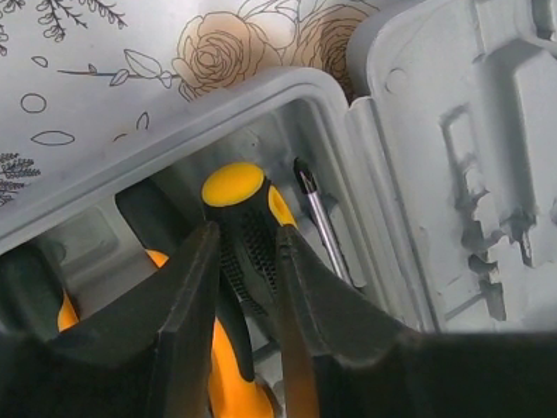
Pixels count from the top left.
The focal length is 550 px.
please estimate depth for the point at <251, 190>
14.7 cm
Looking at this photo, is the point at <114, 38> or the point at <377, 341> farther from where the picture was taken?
the point at <114, 38>
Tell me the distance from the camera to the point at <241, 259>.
15.5 cm
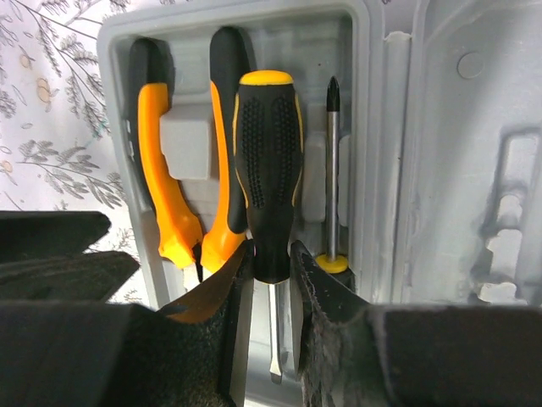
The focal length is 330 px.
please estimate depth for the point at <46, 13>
17.6 cm
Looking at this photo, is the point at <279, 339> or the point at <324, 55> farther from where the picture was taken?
the point at <279, 339>
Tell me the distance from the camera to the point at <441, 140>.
12.8 cm
